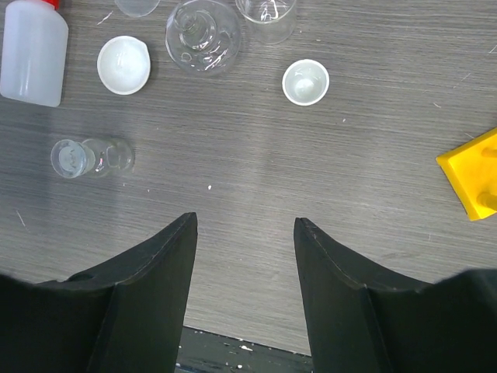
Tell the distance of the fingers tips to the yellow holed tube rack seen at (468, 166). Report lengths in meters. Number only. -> 0.278
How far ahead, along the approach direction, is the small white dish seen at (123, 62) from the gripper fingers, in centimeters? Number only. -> 25.3
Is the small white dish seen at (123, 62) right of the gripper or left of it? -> left
